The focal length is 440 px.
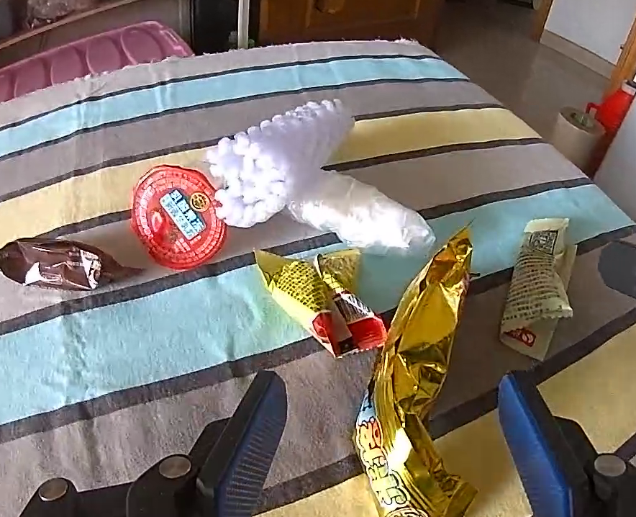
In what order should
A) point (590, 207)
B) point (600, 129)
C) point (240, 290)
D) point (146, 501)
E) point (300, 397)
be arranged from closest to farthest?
point (146, 501) → point (300, 397) → point (240, 290) → point (590, 207) → point (600, 129)

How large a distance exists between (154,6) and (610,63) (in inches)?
88.69

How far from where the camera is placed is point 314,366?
166 mm

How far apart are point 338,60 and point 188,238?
0.814 feet

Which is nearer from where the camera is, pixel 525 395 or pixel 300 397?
pixel 525 395

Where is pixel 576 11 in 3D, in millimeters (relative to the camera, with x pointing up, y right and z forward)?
(1431, 1394, 1899)

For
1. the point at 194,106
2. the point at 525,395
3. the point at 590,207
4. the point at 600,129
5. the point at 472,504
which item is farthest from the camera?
the point at 600,129

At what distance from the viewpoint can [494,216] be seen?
0.231 metres

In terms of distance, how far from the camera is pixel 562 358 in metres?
0.169

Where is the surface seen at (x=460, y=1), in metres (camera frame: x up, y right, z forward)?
(1.787, 0.907, 2.569)

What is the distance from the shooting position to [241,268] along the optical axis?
197 mm

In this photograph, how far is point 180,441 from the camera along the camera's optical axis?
0.141 m

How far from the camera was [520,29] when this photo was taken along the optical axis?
2311mm

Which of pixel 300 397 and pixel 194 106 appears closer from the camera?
pixel 300 397

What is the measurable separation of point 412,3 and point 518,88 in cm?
58.7

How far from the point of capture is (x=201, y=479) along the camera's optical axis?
0.075 metres

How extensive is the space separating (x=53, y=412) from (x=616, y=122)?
4.196 feet

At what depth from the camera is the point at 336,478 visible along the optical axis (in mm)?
136

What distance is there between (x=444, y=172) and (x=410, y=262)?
0.082 m

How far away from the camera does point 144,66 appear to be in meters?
0.334

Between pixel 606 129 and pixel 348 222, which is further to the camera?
pixel 606 129

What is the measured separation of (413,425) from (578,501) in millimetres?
58

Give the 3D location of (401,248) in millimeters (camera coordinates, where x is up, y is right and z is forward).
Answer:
(4, 37, 192)
